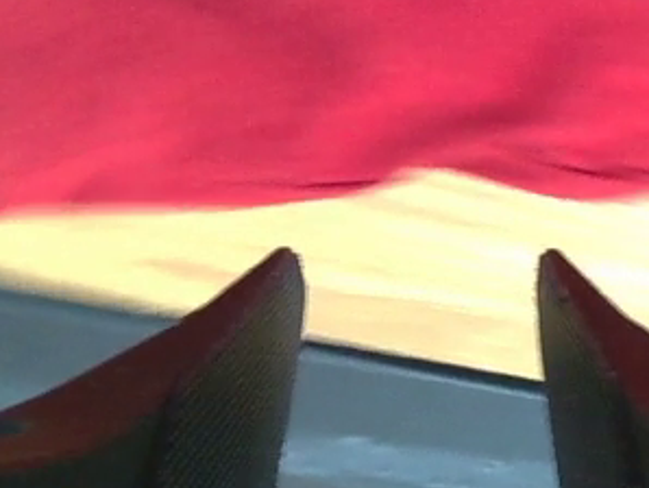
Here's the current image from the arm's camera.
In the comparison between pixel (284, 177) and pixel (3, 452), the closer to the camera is pixel (3, 452).
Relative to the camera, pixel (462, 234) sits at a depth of 250 mm.
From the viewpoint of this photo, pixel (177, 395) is 90 mm away.
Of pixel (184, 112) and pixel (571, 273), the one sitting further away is pixel (184, 112).
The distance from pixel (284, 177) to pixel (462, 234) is 60 mm.
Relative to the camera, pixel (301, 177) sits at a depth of 221 mm.
